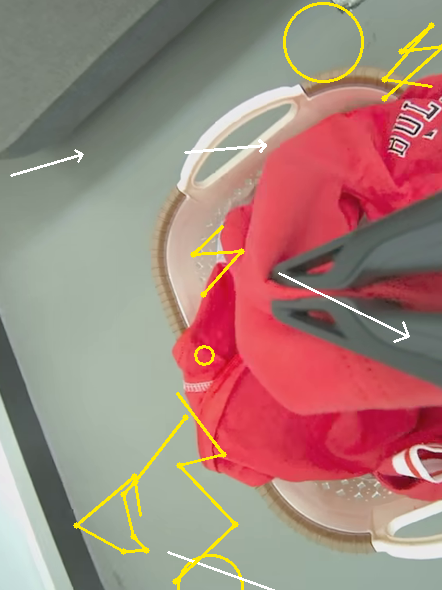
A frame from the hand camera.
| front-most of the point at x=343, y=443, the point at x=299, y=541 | point at x=343, y=443 |
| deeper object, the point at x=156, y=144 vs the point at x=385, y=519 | point at x=156, y=144 |
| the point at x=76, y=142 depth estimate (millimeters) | 578 |
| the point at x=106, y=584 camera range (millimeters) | 538 |
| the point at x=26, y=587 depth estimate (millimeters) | 471 |
